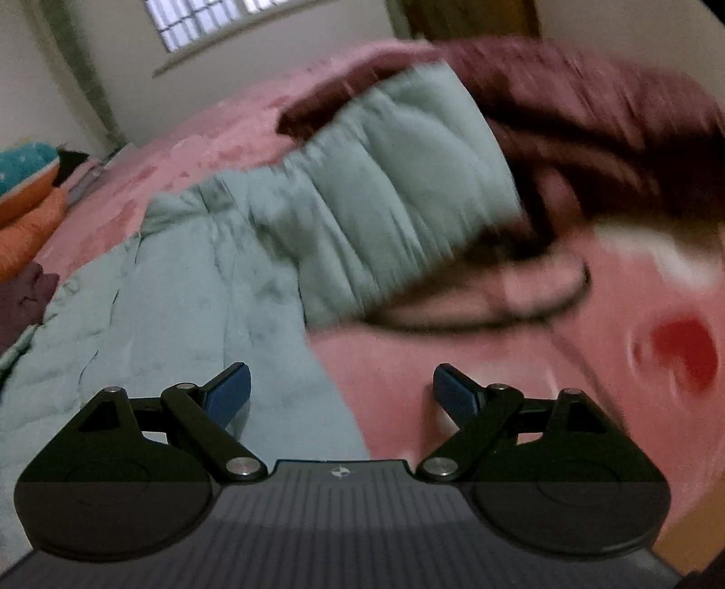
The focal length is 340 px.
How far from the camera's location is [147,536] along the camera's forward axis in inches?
1.36

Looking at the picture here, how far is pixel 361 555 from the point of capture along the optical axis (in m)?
0.038

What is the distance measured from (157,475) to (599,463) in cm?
8.6

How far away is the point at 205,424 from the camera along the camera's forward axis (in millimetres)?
73

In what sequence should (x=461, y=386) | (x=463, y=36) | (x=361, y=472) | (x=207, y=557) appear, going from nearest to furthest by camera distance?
1. (x=207, y=557)
2. (x=361, y=472)
3. (x=461, y=386)
4. (x=463, y=36)

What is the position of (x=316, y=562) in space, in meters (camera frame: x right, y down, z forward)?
(-0.006, 0.036, 0.037)

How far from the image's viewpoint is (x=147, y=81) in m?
1.705

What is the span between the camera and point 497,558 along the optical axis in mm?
35

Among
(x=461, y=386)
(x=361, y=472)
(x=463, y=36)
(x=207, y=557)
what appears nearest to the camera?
(x=207, y=557)

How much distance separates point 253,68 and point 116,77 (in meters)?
1.088

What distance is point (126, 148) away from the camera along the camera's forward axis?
69.60 inches

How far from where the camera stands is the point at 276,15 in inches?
66.21

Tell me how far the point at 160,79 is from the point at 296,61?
3.338 feet

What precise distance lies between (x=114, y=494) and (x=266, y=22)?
266.5 cm

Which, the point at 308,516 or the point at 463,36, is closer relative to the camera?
the point at 308,516

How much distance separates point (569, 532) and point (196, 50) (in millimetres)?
2739

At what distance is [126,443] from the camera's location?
0.181 ft

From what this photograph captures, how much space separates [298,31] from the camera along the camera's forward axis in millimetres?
1805

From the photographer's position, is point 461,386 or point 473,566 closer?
point 473,566

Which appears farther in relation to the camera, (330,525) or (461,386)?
(461,386)

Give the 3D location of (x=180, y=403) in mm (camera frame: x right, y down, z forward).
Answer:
(-50, 28, 81)

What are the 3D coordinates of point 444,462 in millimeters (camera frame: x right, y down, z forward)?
(16, 32, 61)

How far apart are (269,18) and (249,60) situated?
35.7 centimetres
